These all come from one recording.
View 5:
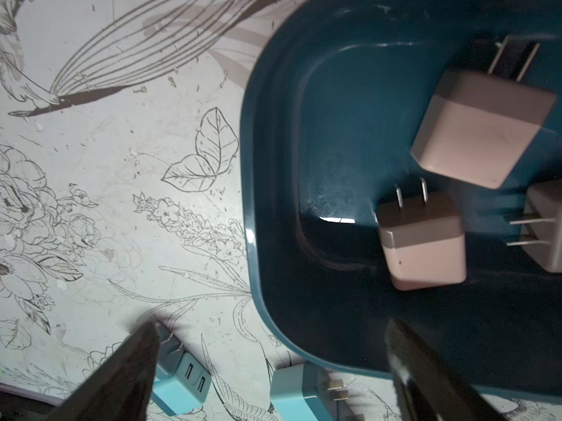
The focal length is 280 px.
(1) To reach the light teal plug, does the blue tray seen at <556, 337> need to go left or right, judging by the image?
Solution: left
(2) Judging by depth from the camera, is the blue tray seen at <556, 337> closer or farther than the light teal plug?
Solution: closer
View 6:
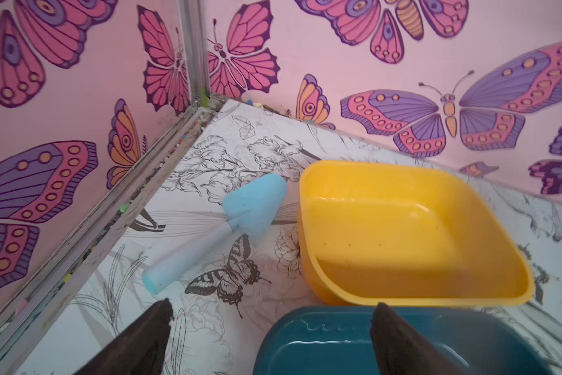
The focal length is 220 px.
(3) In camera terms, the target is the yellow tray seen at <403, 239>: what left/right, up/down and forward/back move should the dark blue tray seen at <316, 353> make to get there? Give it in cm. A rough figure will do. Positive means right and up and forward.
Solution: [14, 8, 9]
